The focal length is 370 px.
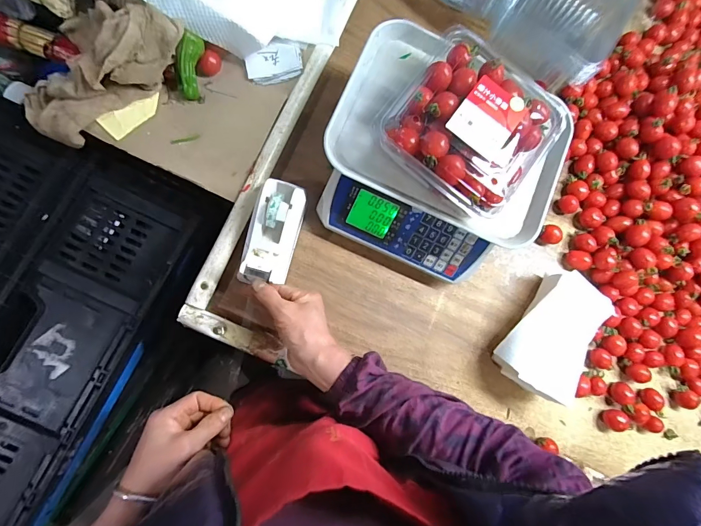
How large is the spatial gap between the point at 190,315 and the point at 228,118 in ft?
0.904

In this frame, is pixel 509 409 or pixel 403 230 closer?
pixel 403 230

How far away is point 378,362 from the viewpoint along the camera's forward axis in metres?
0.412

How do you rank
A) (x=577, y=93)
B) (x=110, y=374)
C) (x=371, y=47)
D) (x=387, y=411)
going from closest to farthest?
(x=387, y=411), (x=371, y=47), (x=110, y=374), (x=577, y=93)

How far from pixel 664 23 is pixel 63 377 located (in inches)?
45.41

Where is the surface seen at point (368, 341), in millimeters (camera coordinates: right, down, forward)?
(26, 111, 521)

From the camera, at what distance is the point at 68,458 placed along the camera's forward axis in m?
0.514

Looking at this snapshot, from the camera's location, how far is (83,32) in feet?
1.625

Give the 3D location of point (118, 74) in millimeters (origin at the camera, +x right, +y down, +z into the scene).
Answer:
(-290, -236, 459)

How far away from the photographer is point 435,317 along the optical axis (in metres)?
0.539

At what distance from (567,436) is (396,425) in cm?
35.1

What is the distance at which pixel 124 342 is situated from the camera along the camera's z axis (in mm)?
531

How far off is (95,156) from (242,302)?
323 millimetres

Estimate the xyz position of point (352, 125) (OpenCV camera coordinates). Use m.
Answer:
(0.002, -0.166, 0.446)

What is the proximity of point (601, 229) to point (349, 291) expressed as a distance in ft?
1.332

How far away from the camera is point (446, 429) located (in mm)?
342

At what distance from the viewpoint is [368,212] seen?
0.485 metres

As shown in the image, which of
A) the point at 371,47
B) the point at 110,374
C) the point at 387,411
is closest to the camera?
the point at 387,411

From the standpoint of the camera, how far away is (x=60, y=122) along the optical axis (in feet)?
1.601

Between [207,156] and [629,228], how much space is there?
0.630 meters

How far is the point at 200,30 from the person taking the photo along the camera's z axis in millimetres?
479

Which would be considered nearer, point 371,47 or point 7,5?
point 371,47

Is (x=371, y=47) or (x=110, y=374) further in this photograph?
(x=110, y=374)
